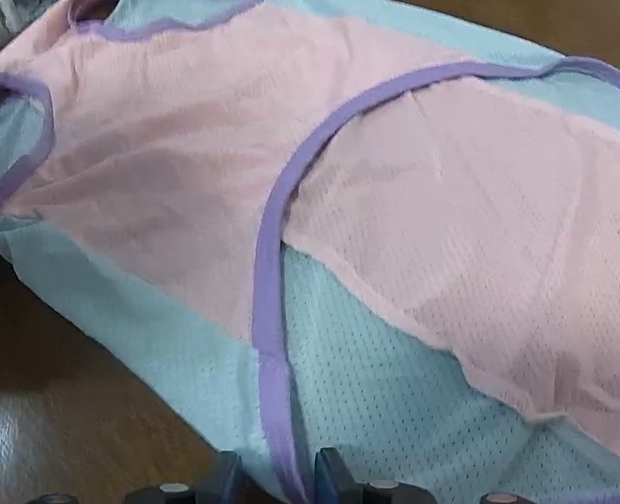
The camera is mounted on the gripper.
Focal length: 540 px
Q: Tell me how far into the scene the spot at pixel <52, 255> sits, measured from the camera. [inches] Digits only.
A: 9.1
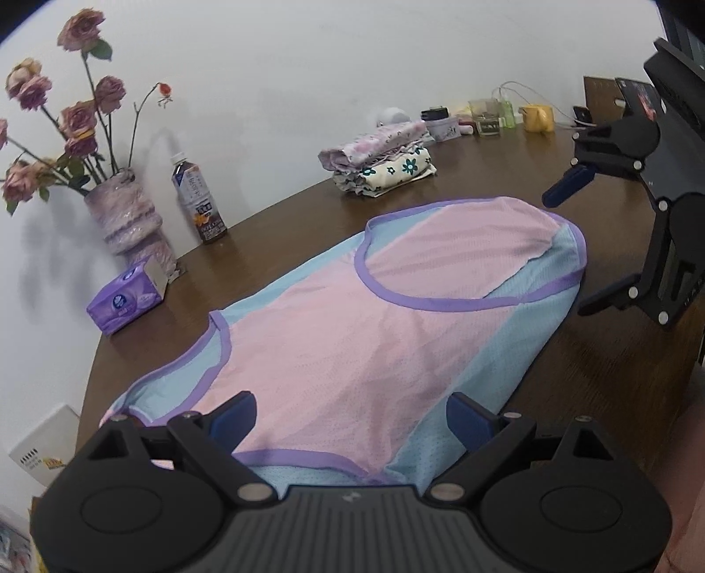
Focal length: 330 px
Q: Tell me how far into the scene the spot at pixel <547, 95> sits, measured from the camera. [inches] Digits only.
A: 39.0
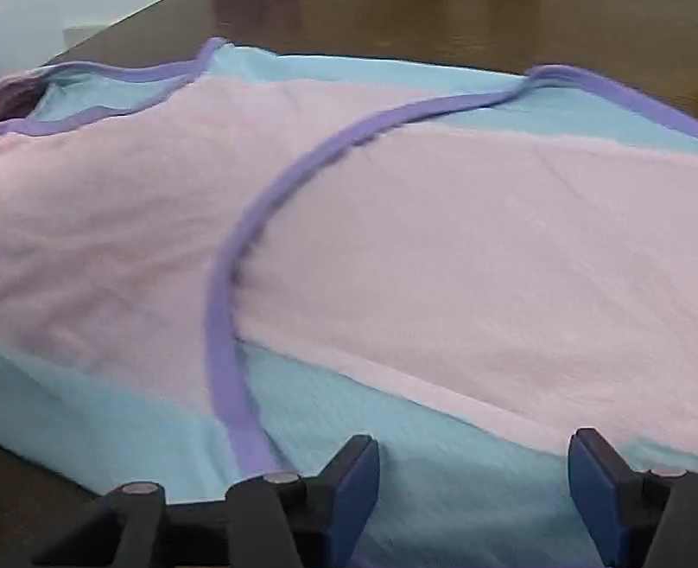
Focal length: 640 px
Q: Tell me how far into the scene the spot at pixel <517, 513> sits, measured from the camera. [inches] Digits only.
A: 5.9
